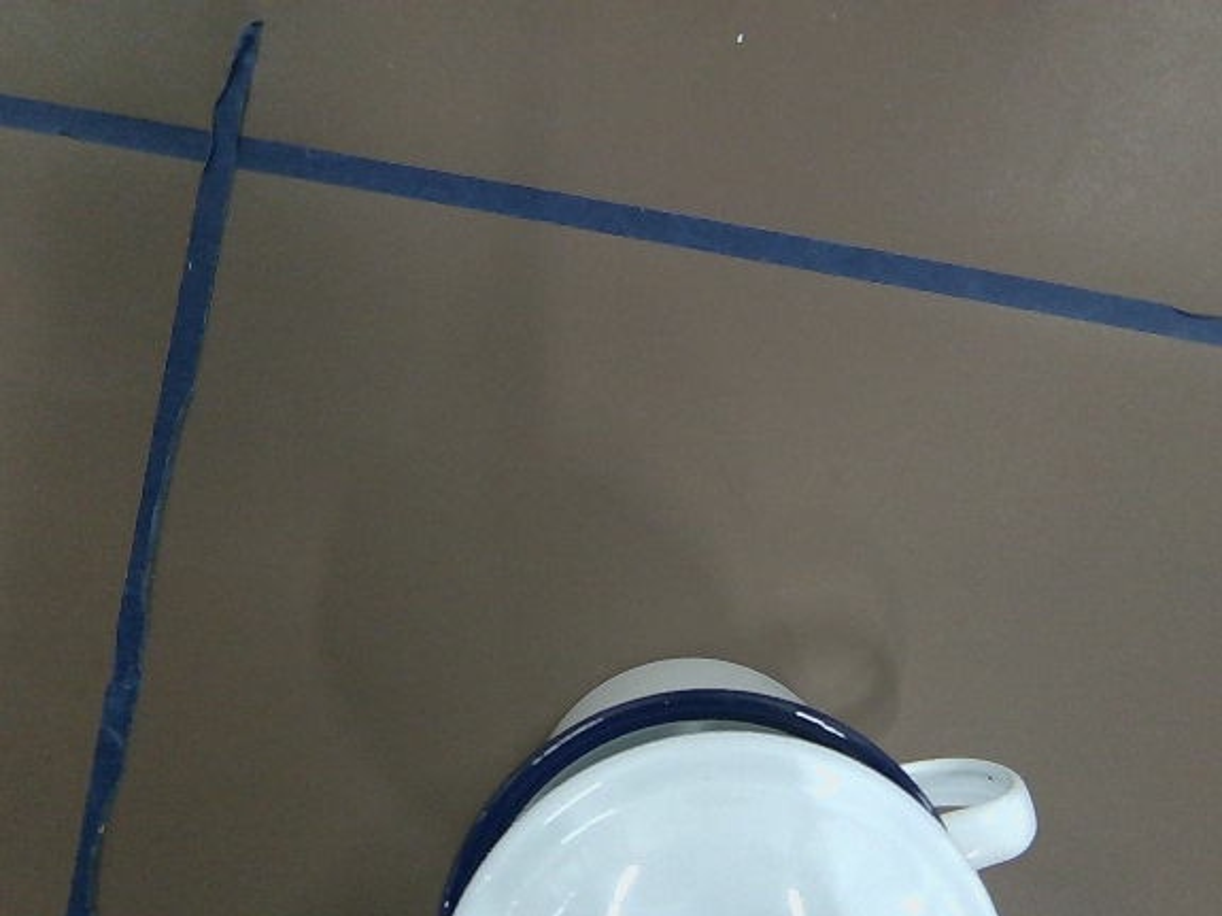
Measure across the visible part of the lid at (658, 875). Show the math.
Real span ≈ 8.7 cm
Endpoints: (472, 875), (976, 875)
Span in pixels = 976 - 472 = 504 px
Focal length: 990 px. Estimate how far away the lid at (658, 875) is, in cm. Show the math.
Distance from the camera = focal length × real span / span in pixels = 990 × 8.7 / 504 = 17.1 cm
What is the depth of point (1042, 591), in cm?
30.2
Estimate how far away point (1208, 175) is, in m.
0.304
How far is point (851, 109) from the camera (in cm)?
30.1
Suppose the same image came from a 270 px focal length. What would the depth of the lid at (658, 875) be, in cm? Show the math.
Distance from the camera = focal length × real span / span in pixels = 270 × 8.7 / 504 = 4.7 cm
